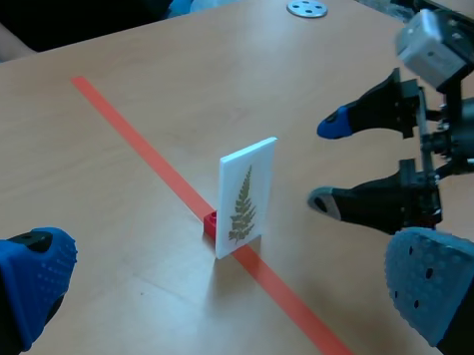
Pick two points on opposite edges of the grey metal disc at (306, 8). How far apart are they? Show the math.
Actual span ≈ 7.5 cm
Edge pixels: (287, 8), (326, 8)
Span in the image = 326 - 287 = 39 px
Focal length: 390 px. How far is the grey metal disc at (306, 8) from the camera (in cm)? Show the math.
Depth = focal length * actual span / span in the image = 390 * 7.5 / 39 = 75.0 cm
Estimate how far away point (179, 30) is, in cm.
65.8
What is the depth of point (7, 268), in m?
0.08
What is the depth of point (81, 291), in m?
0.34
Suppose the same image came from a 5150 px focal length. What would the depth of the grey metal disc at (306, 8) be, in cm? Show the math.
Depth = focal length * actual span / span in the image = 5150 * 7.5 / 39 = 990.4 cm
